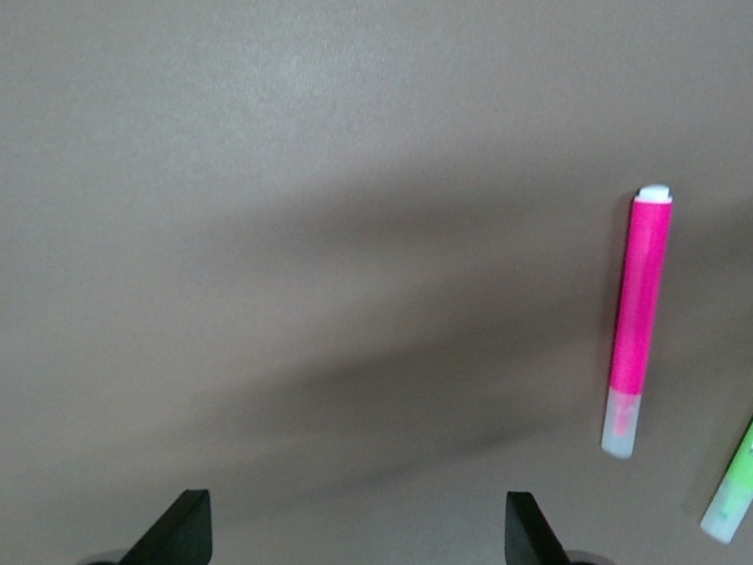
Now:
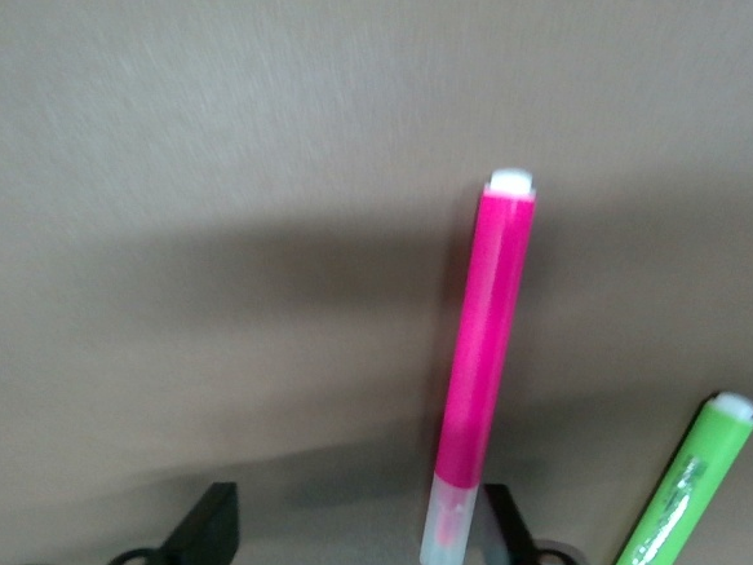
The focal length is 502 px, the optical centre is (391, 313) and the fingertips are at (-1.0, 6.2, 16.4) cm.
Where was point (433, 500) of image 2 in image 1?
[610, 406]
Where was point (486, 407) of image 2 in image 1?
[646, 341]
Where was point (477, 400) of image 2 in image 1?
[639, 338]
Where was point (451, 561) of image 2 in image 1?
[626, 445]
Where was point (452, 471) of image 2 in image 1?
[624, 384]
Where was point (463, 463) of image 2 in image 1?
[631, 378]
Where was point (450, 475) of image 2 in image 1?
[622, 387]
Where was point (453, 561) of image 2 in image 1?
[628, 445]
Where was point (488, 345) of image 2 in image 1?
[644, 305]
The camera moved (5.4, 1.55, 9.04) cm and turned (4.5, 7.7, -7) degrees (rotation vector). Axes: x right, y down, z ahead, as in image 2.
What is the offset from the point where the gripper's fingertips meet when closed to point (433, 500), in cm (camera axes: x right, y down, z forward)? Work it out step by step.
Match in image 1: (610, 406)
Lens distortion: small
Without the rotation = (610, 406) rotated by (-4.5, -7.7, 7) degrees = (522, 464)
Parallax in x = 522 - 433 = 89 px
Pixels from centre = 522 - 391 = 131 px
Depth = (focal length * move right - pixels from centre * move ahead) / parallax = (502 * 5.4 - 131 * 9.04) / 89 = (2710.8 - 1184.24) / 89 = 1526.56 / 89 = 17.2 cm
Right of the camera = (x - centre x) * depth / focal length = (433 - 391) * 17.2 / 502 = 1.4 cm
Down from the camera = (y - centre y) * depth / focal length = (500 - 313) * 17.2 / 502 = 6.4 cm
From the fingertips = (right, down, depth) - fingertips = (1.4, 6.4, 17.2) - (-1.0, 6.2, 16.4) = (2.4, 0.2, 0.8) cm
Between the fingers? maybe
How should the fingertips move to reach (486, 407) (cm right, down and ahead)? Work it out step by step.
Match in image 1: (646, 341)
Lens distortion: small
Without the rotation = (646, 341) rotated by (-4.5, -7.7, 7) degrees = (561, 404)
Parallax in x = 561 - 486 = 75 px
Pixels from centre = 561 - 391 = 170 px
Depth = (focal length * move right - pixels from centre * move ahead) / parallax = (502 * 5.4 - 170 * 9.04) / 75 = (2710.8 - 1536.8) / 75 = 1174 / 75 = 15.7 cm
Right of the camera = (x - centre x) * depth / focal length = (486 - 391) * 15.7 / 502 = 3.0 cm
Down from the camera = (y - centre y) * depth / focal length = (407 - 313) * 15.7 / 502 = 2.9 cm
From the fingertips = (right, down, depth) - fingertips = (3.0, 2.9, 15.7) - (-1.0, 6.2, 16.4) = (4.0, -3.3, -0.7) cm
Between the fingers? no
